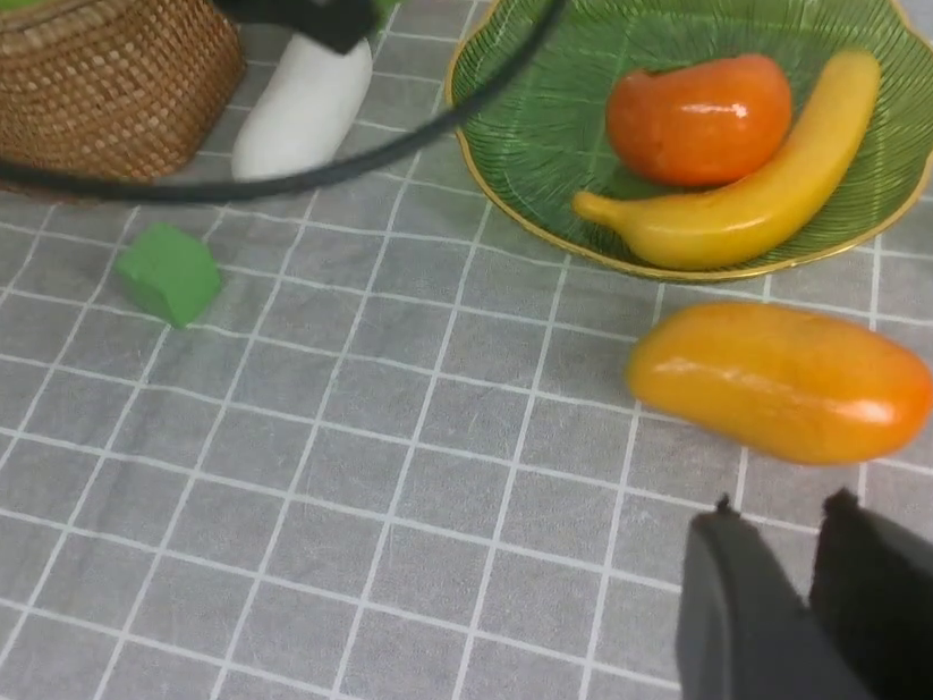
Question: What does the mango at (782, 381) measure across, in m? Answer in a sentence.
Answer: To grasp the mango at (782, 381), the gripper must open about 0.062 meters.

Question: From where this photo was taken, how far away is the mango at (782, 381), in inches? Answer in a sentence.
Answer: In this image, the depth of the mango at (782, 381) is roughly 16.5 inches.

